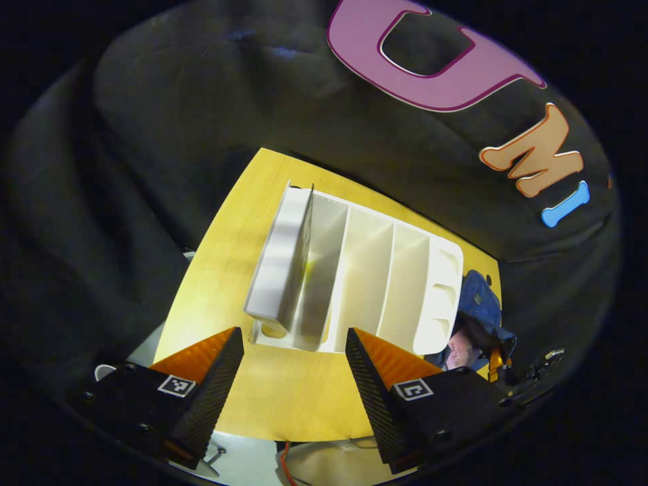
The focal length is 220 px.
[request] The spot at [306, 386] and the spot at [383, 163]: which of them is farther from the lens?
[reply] The spot at [383, 163]
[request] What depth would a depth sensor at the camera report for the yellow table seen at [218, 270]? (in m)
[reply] 0.352 meters
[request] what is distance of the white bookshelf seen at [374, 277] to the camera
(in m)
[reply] 0.342 meters
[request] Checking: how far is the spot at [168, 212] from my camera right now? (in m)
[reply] 0.503 meters
